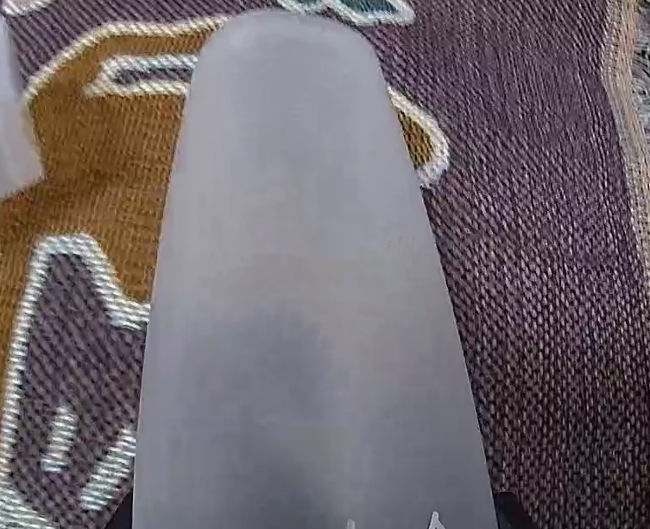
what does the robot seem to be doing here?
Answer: it's hard to tell from this one photo, since no clear task is showing.
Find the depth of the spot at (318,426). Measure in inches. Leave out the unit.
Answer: 3
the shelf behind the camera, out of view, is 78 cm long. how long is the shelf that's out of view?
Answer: 78 cm
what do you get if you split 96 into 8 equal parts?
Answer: each part comes out to 12.
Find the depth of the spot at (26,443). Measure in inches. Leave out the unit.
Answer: 5
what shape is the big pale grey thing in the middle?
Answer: it's a long tapered shape that gets narrower toward a rounded top.
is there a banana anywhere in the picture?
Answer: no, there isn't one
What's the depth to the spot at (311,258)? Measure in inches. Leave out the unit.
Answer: 4
